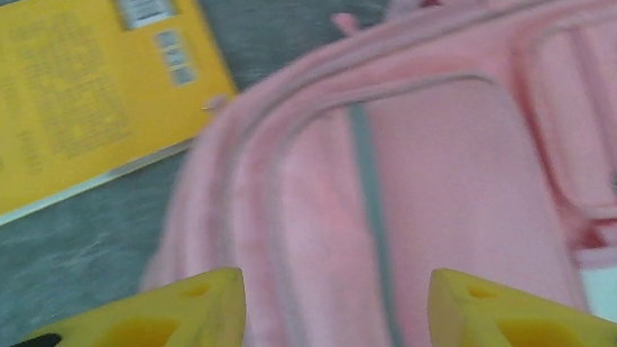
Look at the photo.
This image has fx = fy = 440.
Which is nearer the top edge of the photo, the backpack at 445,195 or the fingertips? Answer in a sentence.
The backpack at 445,195 is closer to the top edge than the fingertips.
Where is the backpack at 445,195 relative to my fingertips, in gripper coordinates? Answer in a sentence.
Using the gripper's own axes, the move from the fingertips to the backpack at 445,195 is 2.3 in to the right, 2.6 in down and 5.1 in forward.
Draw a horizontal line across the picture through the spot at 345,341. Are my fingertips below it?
No.
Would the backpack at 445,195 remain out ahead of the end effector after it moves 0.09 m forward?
Yes
